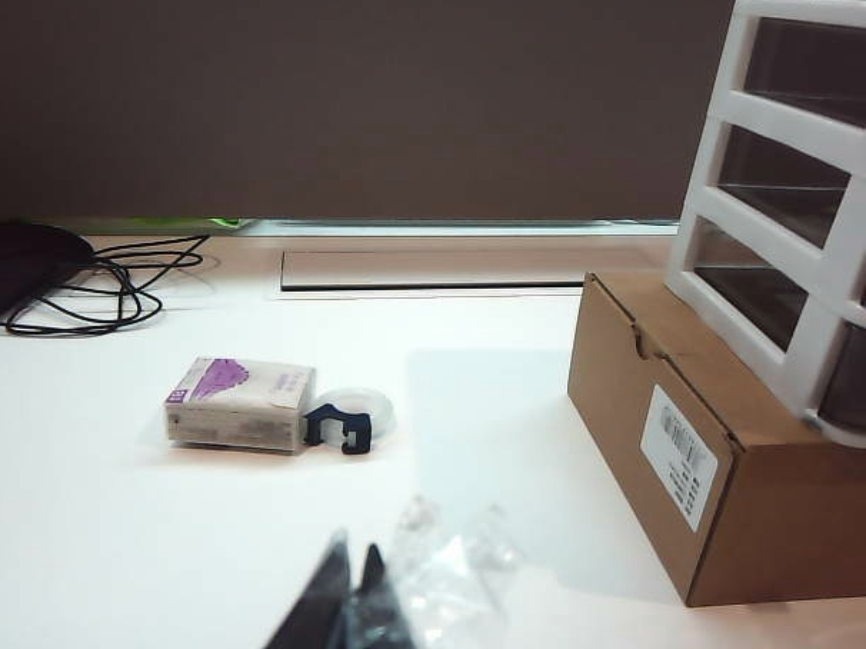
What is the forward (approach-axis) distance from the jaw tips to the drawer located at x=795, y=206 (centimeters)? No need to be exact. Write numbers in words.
twenty-four centimetres
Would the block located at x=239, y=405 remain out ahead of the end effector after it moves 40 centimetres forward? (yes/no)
no
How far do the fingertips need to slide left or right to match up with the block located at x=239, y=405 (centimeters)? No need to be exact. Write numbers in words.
left by ten centimetres
